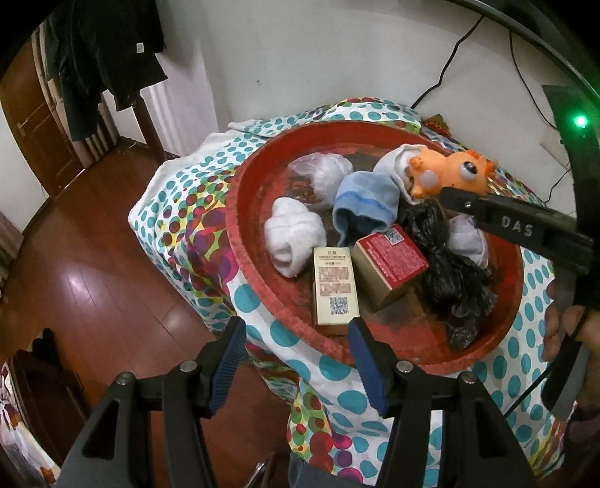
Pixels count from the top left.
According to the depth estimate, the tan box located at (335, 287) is 6.2 in from the camera.
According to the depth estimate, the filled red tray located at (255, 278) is 5.9 in from the camera.
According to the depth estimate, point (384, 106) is 13.7 in from the camera.
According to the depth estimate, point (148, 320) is 30.2 in from the camera.
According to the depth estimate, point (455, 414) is 1.9 in from the camera.
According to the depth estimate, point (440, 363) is 4.7 in from the camera.
